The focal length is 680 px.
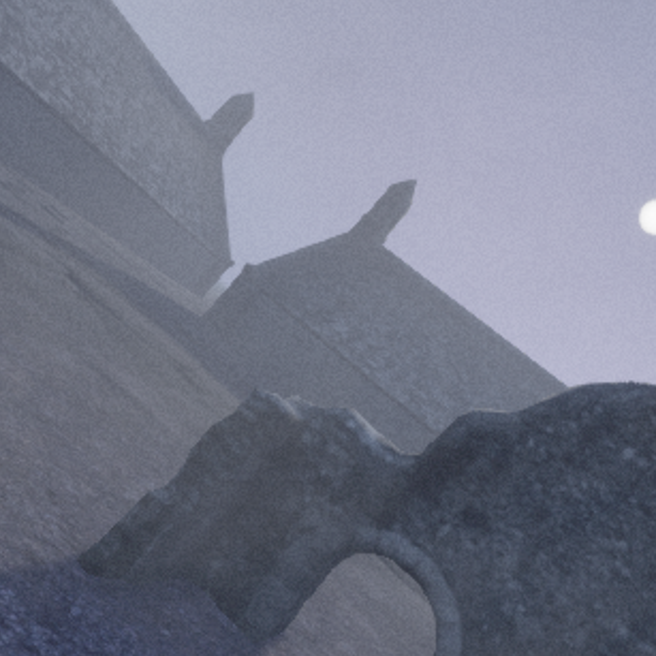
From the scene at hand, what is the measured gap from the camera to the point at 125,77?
35763 millimetres

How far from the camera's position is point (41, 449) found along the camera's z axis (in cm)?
612

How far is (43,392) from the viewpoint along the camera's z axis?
7.49m

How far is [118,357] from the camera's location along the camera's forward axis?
11662 millimetres

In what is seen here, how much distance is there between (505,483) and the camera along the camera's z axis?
18.1 feet

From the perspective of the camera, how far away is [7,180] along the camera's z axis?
76.6 ft

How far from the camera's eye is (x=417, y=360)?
31.9 meters

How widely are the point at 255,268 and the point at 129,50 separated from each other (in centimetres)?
1444

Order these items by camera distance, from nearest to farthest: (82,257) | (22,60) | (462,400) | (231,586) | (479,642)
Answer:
(479,642), (231,586), (82,257), (22,60), (462,400)

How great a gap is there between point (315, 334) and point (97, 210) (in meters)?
12.8

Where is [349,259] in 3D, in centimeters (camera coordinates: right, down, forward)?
(124, -359, 3613)

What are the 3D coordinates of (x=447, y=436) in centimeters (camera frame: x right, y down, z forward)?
(103, 93, 572)

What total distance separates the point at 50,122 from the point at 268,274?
11.1m

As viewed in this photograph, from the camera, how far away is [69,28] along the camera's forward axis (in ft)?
102

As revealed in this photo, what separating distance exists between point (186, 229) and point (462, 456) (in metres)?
37.1

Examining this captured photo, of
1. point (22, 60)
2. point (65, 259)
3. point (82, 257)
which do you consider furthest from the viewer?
point (22, 60)

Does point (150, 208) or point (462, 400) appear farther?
point (150, 208)

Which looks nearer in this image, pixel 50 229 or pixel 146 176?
pixel 50 229

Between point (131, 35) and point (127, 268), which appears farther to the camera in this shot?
point (131, 35)

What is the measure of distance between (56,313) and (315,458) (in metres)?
6.95

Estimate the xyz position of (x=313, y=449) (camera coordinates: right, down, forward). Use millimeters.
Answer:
(-110, 1051, 5898)

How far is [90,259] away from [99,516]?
16381 millimetres

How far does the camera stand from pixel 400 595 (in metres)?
11.2
